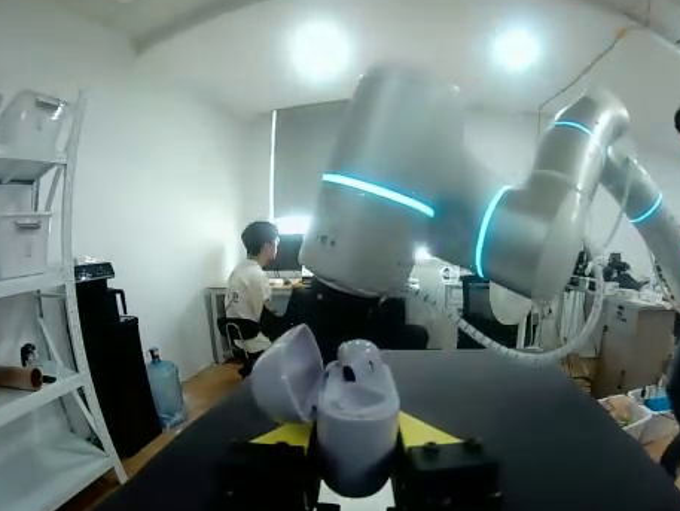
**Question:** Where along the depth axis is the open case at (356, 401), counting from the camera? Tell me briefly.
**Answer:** Roughly 0.08 meters.

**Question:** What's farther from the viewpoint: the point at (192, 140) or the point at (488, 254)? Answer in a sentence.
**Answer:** That would be the point at (192, 140).

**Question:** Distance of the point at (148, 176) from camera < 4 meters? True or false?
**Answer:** True.

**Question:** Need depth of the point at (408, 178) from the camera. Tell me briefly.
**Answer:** 0.22 meters from the camera.

